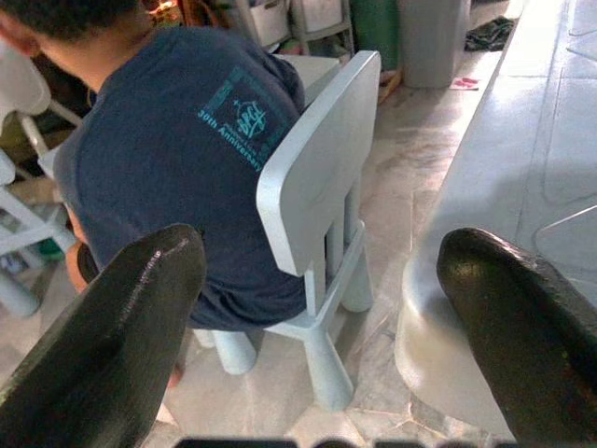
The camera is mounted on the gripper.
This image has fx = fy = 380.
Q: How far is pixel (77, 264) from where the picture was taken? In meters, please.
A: It's about 0.693 m away.
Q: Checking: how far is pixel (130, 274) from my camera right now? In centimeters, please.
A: The depth is 6.8 cm.
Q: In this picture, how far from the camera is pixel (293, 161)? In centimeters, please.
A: Estimated at 40.6 cm.
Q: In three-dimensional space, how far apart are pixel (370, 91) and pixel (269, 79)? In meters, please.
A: Approximately 0.182 m.
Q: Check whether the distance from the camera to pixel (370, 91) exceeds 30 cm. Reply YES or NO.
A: YES
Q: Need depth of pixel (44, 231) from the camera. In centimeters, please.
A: It's about 104.2 cm away.
